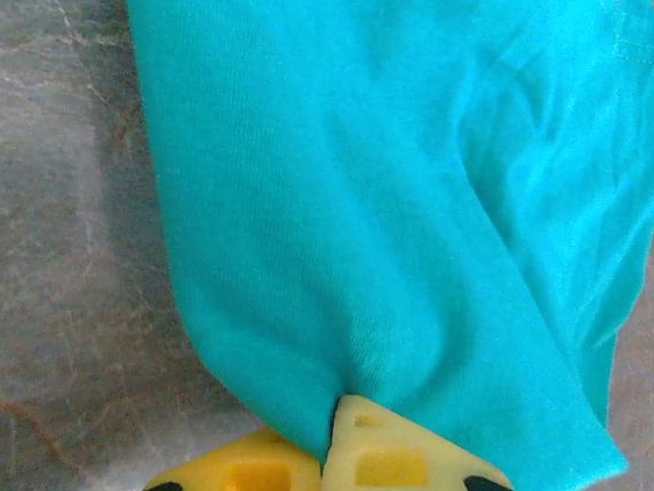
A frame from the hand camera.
The image puts pixel (298, 261) at a depth of 10 cm.
The image puts pixel (8, 2) at a depth of 8 cm.
The image puts pixel (598, 489) at a depth of 24 cm.
The image puts pixel (72, 122) at a depth of 9 cm.
